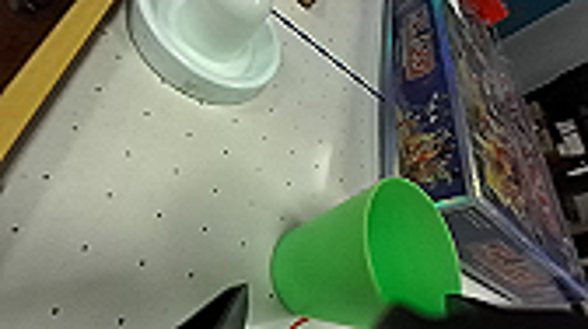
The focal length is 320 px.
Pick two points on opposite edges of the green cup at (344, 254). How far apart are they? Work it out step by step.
Physical span ~ 9.8 cm
Opposite edges: (275, 262), (450, 244)
Span in the image = sqrt((450 - 275)**2 + (262 - 244)**2) = 176 px
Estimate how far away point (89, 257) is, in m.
0.141
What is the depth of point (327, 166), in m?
0.261
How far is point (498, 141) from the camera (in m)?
0.320
